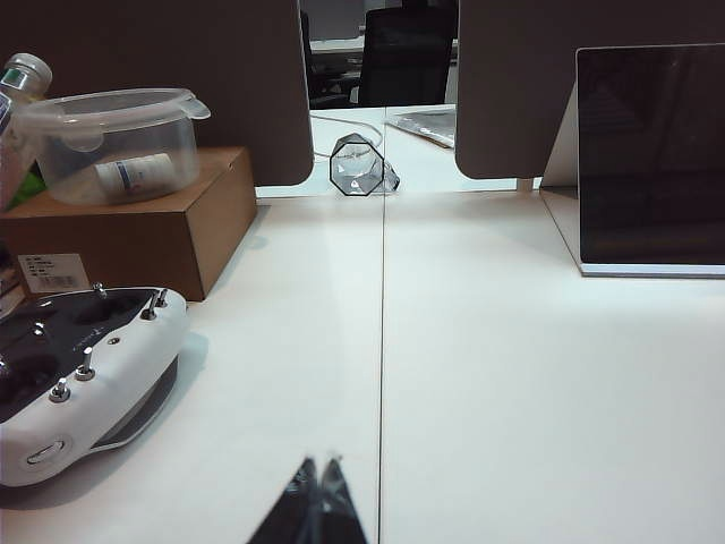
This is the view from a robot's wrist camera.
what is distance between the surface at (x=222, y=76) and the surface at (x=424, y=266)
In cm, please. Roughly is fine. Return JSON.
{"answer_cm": 34}
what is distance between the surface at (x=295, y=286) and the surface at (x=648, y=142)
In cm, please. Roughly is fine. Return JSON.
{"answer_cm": 39}
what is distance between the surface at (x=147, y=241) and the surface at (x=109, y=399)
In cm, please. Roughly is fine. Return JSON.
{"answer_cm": 21}
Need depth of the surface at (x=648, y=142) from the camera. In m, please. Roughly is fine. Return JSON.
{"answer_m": 0.53}
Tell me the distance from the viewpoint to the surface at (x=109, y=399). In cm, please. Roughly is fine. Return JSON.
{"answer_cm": 29}
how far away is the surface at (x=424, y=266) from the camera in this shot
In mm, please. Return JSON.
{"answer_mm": 533}
